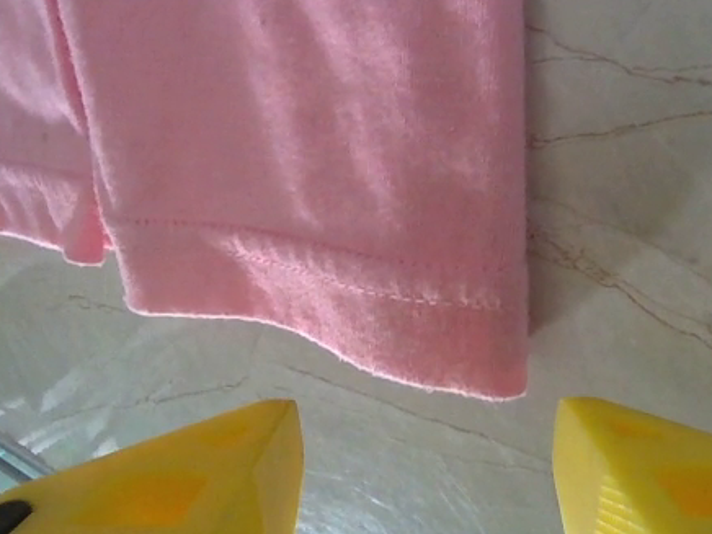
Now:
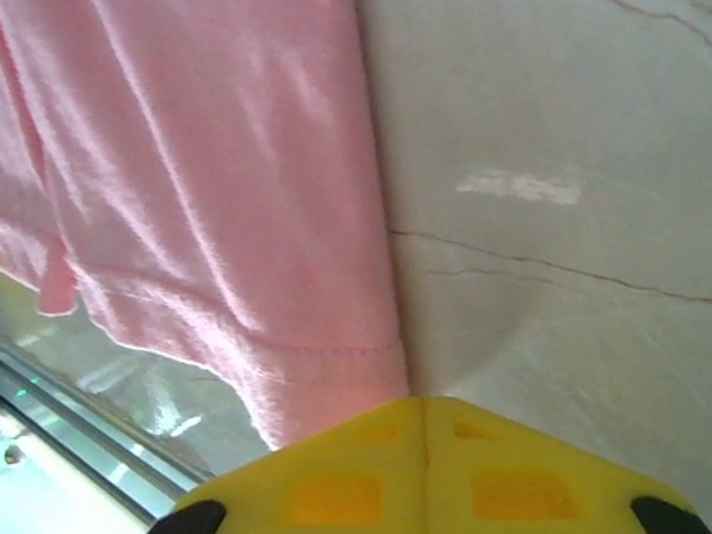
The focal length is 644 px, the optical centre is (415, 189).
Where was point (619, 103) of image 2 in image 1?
[653, 381]
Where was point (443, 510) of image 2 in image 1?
on the gripper
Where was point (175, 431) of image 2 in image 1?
out of view
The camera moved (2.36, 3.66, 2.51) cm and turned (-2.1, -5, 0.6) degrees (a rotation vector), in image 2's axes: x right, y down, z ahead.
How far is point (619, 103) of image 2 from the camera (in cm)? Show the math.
Same point in image 1: (653, 381)
Lens distortion: small
Without the rotation = (653, 381) rotated by (2.1, 5, -0.6) degrees = (718, 359)
Shift in y = 359 − 103 = 256 px
Pixels from centre = 359 − 189 = 170 px
Depth = (focal length × move down − pixels from centre × move ahead) / shift = (644 × 3.66 − 170 × 2.51) / 256 = (2357.04 − 426.7) / 256 = 1930.34 / 256 = 7.5 cm
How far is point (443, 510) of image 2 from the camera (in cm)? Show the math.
Same point in image 1: it moves with the camera, so can't triangulate
Depth ≈ 6.1 cm
